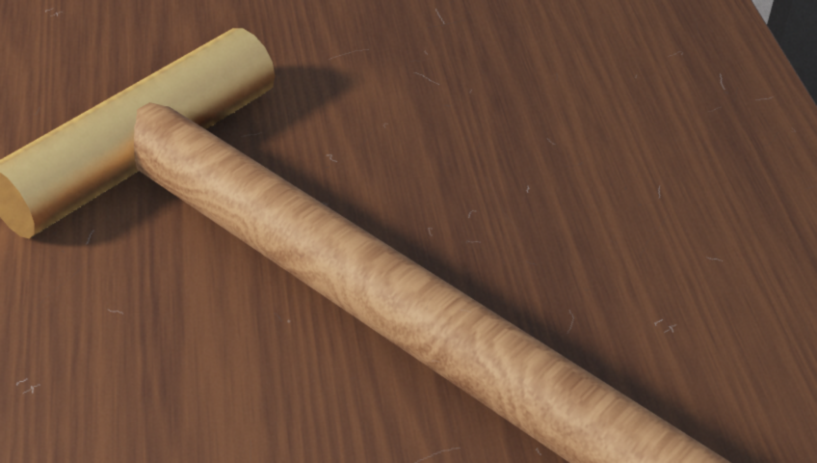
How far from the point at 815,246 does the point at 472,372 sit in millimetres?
145

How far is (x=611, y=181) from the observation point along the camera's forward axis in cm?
47.0

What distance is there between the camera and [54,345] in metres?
0.404

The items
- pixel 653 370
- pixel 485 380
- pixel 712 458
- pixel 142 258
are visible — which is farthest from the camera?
pixel 142 258

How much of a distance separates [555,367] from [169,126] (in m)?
0.161

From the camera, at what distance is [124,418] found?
0.384 metres

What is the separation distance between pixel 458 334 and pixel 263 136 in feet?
0.450

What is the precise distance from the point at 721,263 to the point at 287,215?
0.147 meters

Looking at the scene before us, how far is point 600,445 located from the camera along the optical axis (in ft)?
1.173

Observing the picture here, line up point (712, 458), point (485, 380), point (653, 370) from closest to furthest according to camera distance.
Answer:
1. point (712, 458)
2. point (485, 380)
3. point (653, 370)

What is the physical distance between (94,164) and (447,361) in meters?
0.141

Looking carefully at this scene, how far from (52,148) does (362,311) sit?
0.394 ft

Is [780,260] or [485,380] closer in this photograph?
[485,380]

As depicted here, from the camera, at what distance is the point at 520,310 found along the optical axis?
0.422m

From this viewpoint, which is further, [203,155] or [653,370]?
[203,155]

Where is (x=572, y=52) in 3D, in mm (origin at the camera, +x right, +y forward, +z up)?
(66, 527, 72)

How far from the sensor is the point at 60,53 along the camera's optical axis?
1.687ft

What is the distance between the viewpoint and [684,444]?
1.158ft

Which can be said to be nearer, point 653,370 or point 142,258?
point 653,370

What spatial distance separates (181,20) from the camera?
0.534 meters

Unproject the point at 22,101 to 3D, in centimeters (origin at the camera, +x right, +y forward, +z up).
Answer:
(-14.5, 49.1, 4.9)

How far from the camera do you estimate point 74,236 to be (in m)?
0.439

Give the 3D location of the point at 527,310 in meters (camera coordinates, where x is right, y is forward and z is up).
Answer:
(0.038, 0.422, -0.025)
